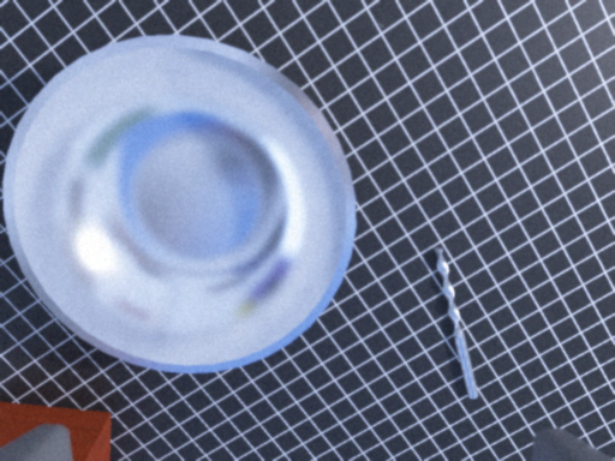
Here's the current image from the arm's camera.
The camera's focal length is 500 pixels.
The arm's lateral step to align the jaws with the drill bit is two inches to the right.
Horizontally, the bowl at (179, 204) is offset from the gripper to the left.
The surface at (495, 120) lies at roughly seven inches from the camera.
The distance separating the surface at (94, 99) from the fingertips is five inches.
